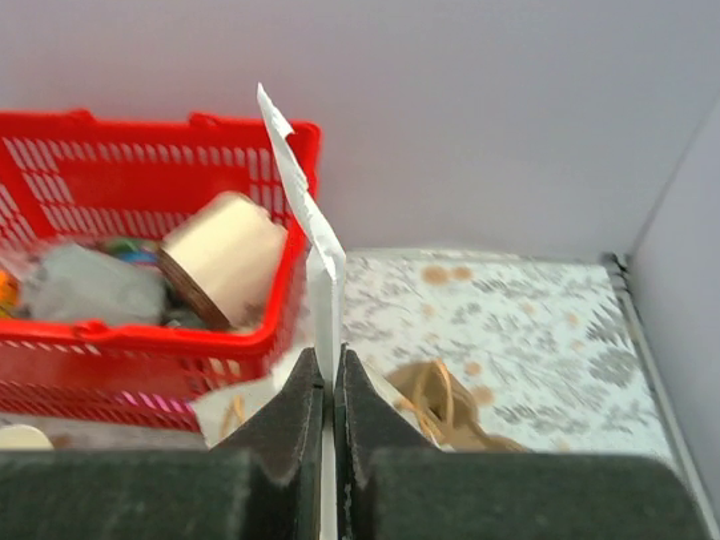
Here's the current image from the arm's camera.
Along the viewing direction, how far away is the spot at (153, 87) (centimeters)?
Answer: 64.2 cm
How far does the camera sit from the spot at (698, 79) (centimeters)?
Answer: 61.4 cm
Tell me if the spot at (674, 198) is nearer to the camera than 100 cm. Answer yes or no.
Answer: yes
What is the direct line distance between the spot at (501, 306) and the spot at (173, 138) (centimeters)?
Answer: 48.1 cm
The spot at (173, 138) — depth (centimeters)?
Answer: 62.1 cm
What's the depth of the spot at (84, 99) in this frame (centimeters)?
Answer: 65.5 cm
